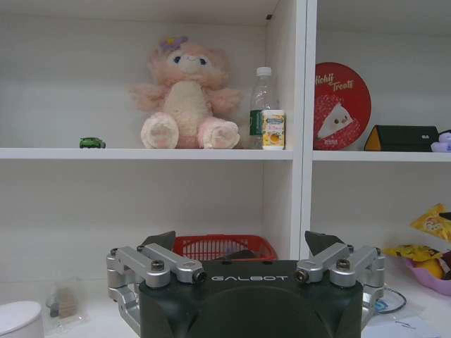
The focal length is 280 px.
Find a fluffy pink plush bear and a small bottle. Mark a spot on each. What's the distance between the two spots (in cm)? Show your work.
Fluffy pink plush bear: pixel (190, 72), depth: about 60.5 cm
Small bottle: pixel (273, 117), depth: about 54.8 cm
Offset across the image: about 20.3 cm
Depth offset = 60.5 - 54.8 = 5.7 cm
Total distance = sqrt(offset across the image^2 + depth offset^2) = sqrt(20.3^2 + 5.7^2) = 21.1 cm
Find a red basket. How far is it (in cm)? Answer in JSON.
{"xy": [210, 246], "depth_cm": 74.5}
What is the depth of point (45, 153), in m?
0.469
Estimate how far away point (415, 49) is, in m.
0.767
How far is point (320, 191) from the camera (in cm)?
77.5
